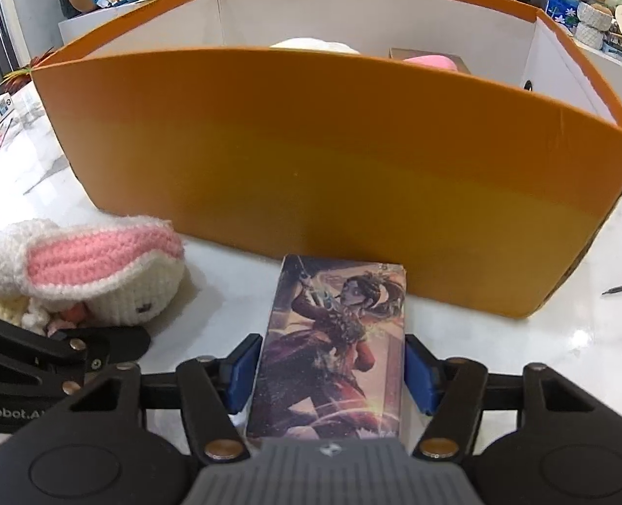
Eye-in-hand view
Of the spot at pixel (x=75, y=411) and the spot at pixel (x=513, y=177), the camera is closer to the spot at pixel (x=75, y=411).
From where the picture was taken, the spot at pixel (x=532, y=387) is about 0.07 m away.
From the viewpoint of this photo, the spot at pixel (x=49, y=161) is 0.29 m away.
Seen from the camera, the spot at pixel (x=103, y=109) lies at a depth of 0.15 m.
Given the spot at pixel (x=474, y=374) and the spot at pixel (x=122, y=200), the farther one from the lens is the spot at pixel (x=122, y=200).
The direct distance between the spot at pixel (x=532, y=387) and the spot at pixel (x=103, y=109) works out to 0.20 m.
